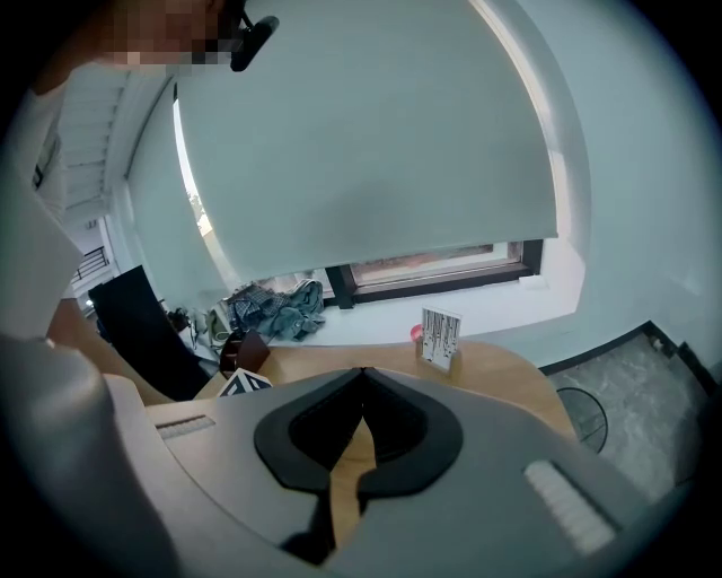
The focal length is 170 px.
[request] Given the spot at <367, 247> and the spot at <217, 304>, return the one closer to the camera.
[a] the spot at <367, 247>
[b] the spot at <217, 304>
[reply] a
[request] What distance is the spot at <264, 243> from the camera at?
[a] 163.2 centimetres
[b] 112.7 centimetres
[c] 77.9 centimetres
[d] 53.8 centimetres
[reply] c
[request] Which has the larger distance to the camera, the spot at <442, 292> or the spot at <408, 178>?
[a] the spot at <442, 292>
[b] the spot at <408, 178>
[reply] a
